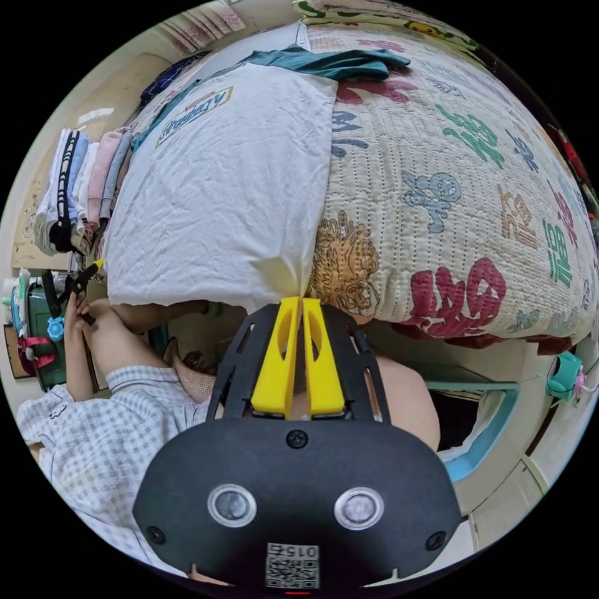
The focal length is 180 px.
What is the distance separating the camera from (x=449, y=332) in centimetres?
15.3

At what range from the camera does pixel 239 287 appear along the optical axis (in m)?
0.155

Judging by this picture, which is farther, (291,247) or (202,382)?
(202,382)

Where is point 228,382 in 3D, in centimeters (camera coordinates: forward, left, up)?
(6.8, 2.9, -3.3)

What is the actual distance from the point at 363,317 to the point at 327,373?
0.379ft

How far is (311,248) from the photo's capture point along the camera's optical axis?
14.5cm

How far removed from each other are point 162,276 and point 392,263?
256mm

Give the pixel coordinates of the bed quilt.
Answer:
[450, 206]

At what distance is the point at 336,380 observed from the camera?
6.7 centimetres

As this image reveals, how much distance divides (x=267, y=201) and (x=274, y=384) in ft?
0.488

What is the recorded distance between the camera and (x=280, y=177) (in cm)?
14.0

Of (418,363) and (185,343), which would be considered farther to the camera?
(185,343)

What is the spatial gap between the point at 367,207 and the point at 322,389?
149 millimetres

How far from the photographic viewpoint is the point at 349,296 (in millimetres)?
163

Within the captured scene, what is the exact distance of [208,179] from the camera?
0.160 m

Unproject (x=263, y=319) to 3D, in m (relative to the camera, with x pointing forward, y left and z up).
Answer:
(0.098, 0.019, -0.009)

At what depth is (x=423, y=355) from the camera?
0.538 metres

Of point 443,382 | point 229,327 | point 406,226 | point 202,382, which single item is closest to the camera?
point 406,226
